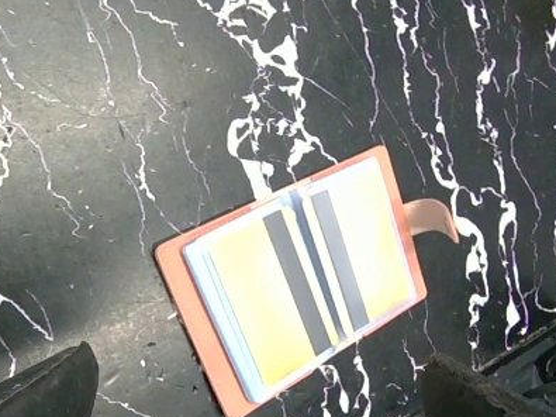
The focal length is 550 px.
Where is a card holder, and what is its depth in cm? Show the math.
Pixel: (225, 396)
Opposite edges: (188, 336), (452, 218)
Size in pixels = √((452 - 188)² + (336 - 218)²) = 289 px
True size ≈ 16.6 cm
Distance from the camera = focal length × true size / size in pixels = 550 × 16.6 / 289 = 31.6 cm
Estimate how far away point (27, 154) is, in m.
0.244
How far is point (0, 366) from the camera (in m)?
0.247
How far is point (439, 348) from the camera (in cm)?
38.3
